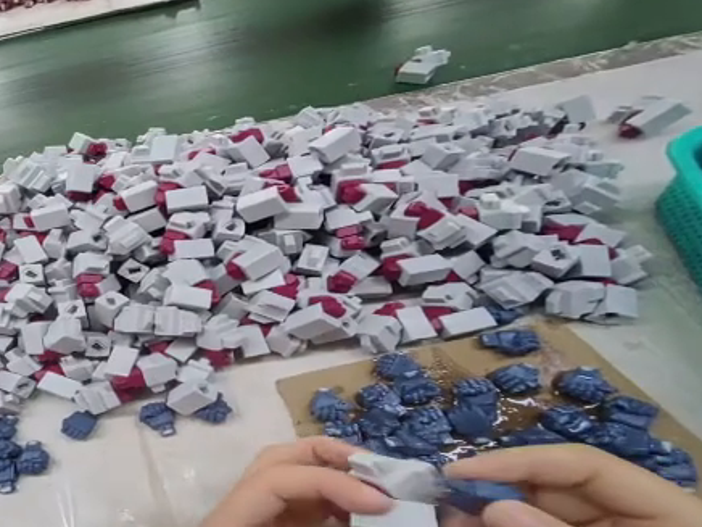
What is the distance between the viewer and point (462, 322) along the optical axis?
0.330m

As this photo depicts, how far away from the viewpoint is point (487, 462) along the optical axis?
0.191m

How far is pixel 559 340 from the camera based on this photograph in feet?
1.141

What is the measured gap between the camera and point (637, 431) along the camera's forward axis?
0.967 ft

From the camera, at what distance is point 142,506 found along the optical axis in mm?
230

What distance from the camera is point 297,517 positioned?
0.207 m

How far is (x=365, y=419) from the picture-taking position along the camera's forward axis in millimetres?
278

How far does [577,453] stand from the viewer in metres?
0.196

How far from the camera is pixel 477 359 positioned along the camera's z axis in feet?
1.085
